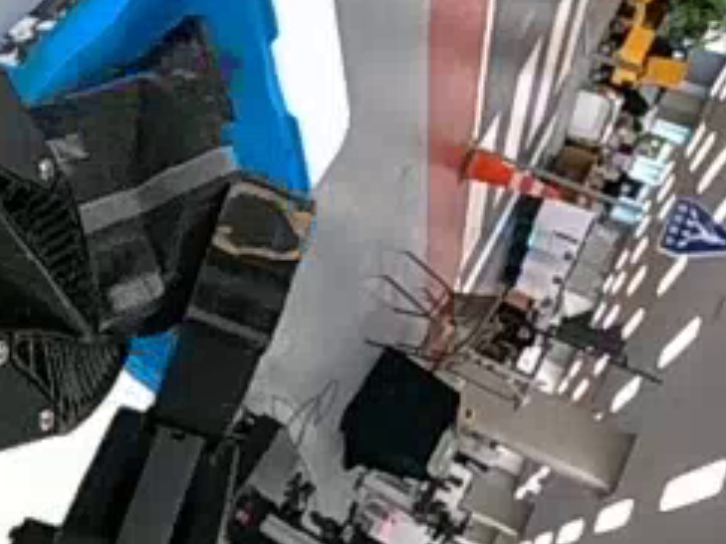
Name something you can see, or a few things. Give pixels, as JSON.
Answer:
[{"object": "black packet", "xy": [159, 112]}]

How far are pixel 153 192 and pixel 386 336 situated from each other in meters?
5.02

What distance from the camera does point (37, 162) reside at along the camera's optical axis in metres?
0.14

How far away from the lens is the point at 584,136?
912.3cm

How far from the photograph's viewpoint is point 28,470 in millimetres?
502

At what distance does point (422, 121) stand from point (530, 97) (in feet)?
9.36

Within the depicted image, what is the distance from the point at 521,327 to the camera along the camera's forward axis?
922.8 centimetres

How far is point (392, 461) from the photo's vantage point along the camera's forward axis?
195.10 inches

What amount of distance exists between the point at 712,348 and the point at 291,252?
692.1 centimetres

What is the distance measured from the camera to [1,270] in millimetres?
145

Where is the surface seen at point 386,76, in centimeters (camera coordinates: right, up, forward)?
(10.6, 91.2, 303.2)

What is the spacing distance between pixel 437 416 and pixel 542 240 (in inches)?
190.01

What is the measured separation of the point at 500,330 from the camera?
365.37 inches

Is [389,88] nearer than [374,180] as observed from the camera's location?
Yes

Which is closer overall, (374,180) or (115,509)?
(115,509)

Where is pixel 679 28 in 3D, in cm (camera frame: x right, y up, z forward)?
(443.2, 342.6, 931.1)

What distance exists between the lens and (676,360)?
23.350ft

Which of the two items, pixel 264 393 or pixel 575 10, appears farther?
pixel 575 10
